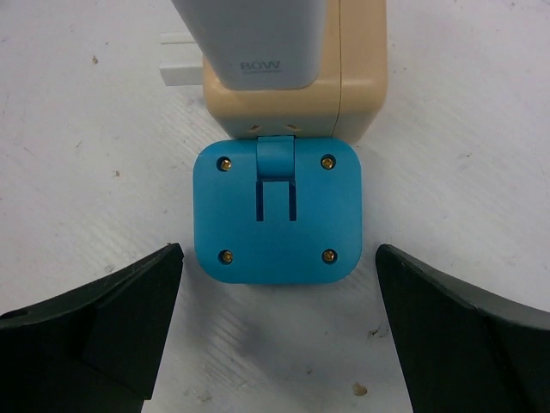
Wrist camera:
Input: camera to the surface at (9, 129) distance pls
In cm, please.
Output: 16.4 cm
Input: At what distance from the camera does the surface at (73, 64) appear in cm?
Output: 16.3 cm
Input: Camera-to-surface at (232, 340) range in cm?
Output: 15.5 cm
Input: Estimate the distance from the camera to the surface at (18, 200). In cm, please.
Output: 16.3 cm
Input: Check whether the distance from the camera to the surface at (237, 289) exceeds 7.7 cm. (yes/no)
Output: yes
Input: Please report how much more distance separates the camera from the surface at (436, 95) than from the surface at (260, 176). In cm, please.
Output: 2.4 cm
Input: How far would I have to move to get from the surface at (237, 289) to the surface at (436, 95) in a straight line in cm?
Output: 12.7 cm
Input: Let me check the distance from the surface at (260, 176) to the surface at (73, 64). In cm, please.
Output: 11.6 cm
